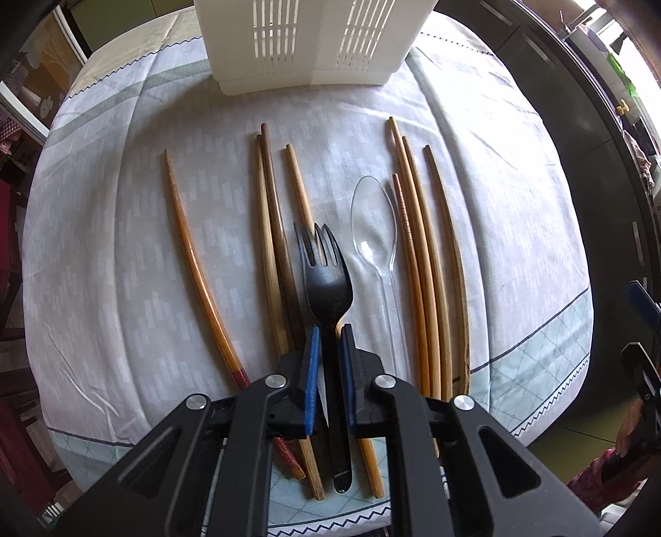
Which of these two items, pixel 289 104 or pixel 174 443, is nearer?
pixel 174 443

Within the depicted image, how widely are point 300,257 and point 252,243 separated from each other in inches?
1.19

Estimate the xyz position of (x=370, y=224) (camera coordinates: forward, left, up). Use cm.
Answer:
(15.7, -2.7, 2.9)

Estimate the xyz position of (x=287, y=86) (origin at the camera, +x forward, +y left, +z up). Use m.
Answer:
(0.162, 0.032, 0.147)

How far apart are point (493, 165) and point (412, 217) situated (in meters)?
0.114

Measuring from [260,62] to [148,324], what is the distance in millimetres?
193

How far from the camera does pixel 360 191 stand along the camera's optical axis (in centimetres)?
15.9

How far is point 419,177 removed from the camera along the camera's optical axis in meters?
0.167

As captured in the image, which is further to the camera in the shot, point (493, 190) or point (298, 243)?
point (493, 190)

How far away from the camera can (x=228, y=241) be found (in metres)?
0.143

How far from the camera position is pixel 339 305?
118mm

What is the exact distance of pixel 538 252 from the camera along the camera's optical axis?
183mm

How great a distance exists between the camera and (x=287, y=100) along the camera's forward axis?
15.9 centimetres

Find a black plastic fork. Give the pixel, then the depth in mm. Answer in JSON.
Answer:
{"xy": [329, 285], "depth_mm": 120}

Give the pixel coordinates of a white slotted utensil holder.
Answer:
(306, 46)

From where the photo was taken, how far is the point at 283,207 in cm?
15.0

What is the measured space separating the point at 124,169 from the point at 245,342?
15.9 centimetres

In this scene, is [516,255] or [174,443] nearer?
[174,443]

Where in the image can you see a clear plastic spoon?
(374, 231)

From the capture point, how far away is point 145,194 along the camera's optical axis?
13.7 centimetres
